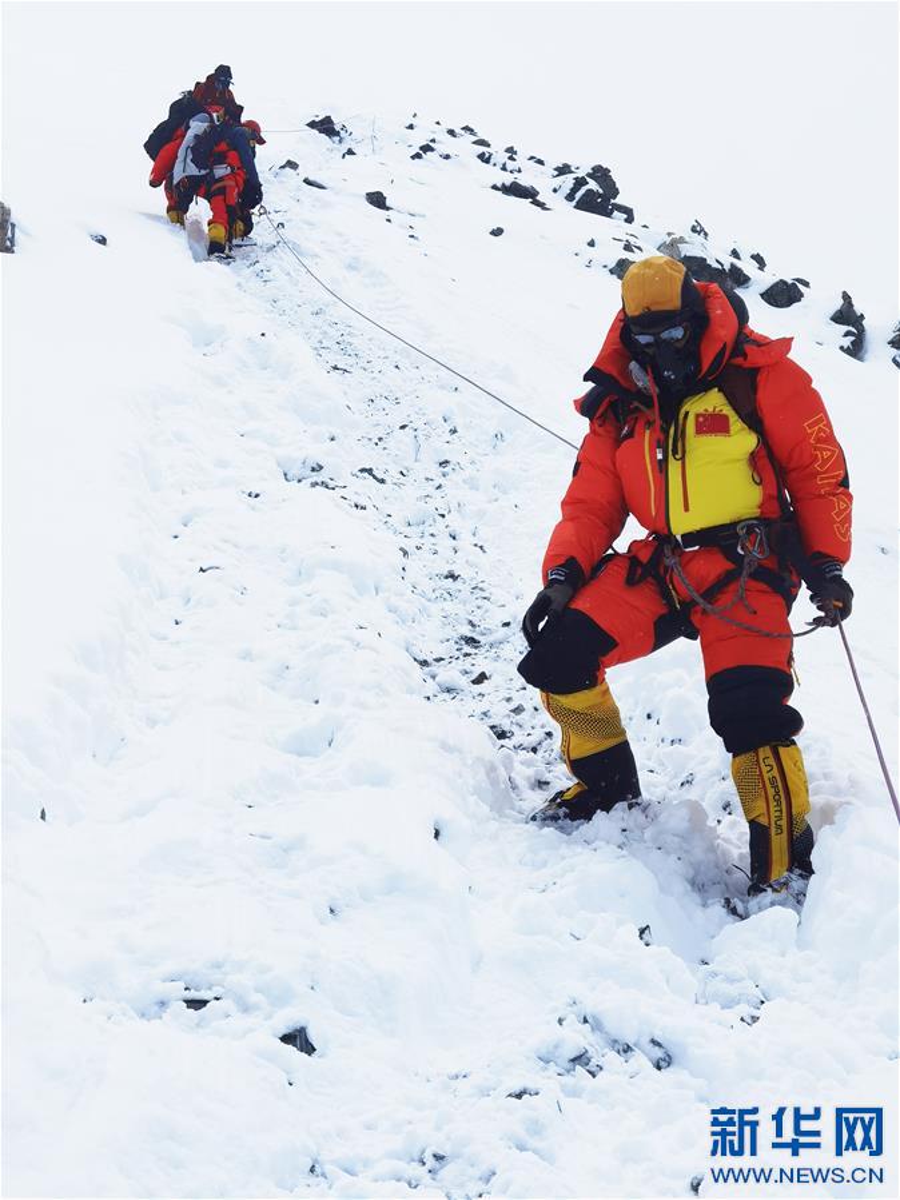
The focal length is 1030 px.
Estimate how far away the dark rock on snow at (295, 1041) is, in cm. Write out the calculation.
Opposite edges: (297, 1027), (311, 1056)
Actual span ≈ 8.9 cm
Span in the image = sqrt((311 - 297)^2 + (1056 - 1027)^2) = 32 px
Depth = focal length * actual span / span in the image = 1030 * 8.9 / 32 = 286.5 cm
